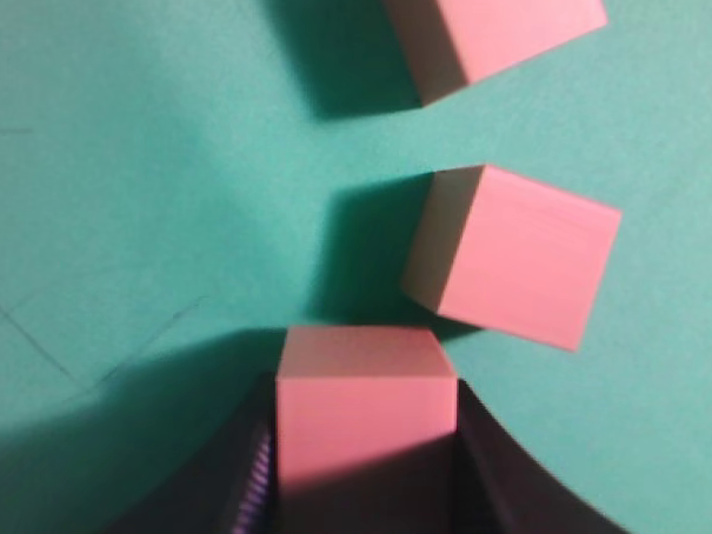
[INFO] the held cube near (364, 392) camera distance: 0.095 metres
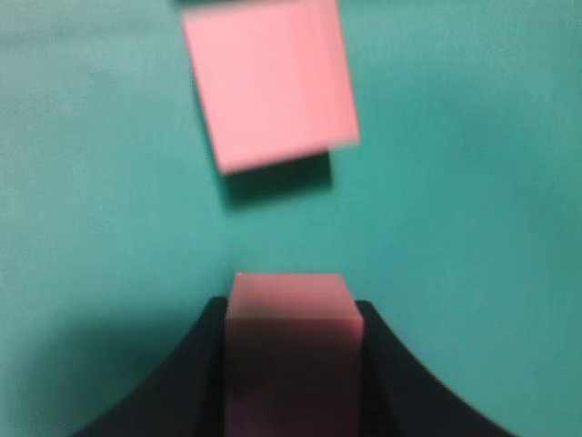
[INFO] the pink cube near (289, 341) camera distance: 0.092 metres
